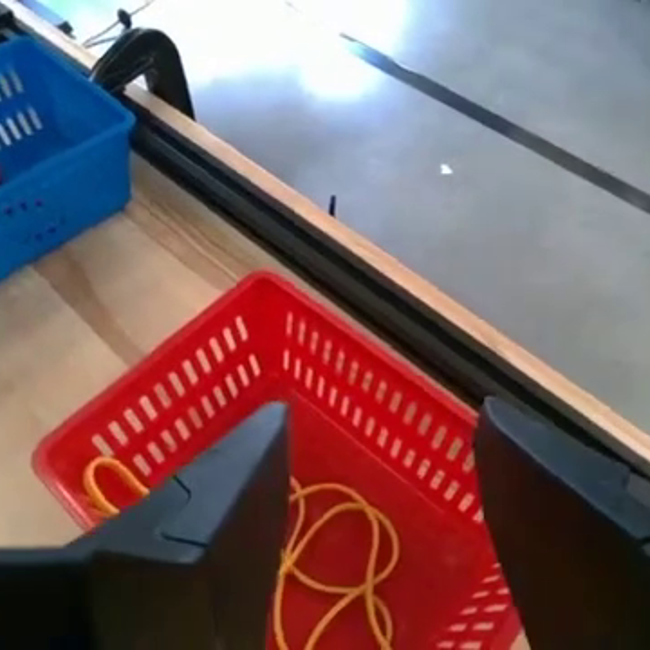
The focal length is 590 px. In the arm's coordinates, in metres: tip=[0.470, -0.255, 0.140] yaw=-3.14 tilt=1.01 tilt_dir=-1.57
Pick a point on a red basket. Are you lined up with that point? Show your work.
Red basket: at (264, 351)
Where the gripper would land if lowered straight down: (359, 597)
Offset right in the picture ~ -0.041 m
Offset up in the picture ~ 0.099 m
Picture right, in the arm's axes = (cos(yaw), sin(yaw)) = (cos(-3.14), sin(-3.14)) = (-1.000, -0.002)
Picture up, in the arm's axes = (-sin(yaw), cos(yaw)) = (0.002, -1.000)
Move = offset right * picture right + offset up * picture up = -0.041 * (-1.000, -0.002) + 0.099 * (0.002, -1.000) = (0.041, -0.099) m
New position = tip + move = (0.470, -0.255) + (0.041, -0.099) = (0.511, -0.354) m
Length of the move = sqrt(0.041**2 + (-0.099)**2) = 0.107 m
Lined up (within 0.02 m)? 0.107 >= 0.02, so no
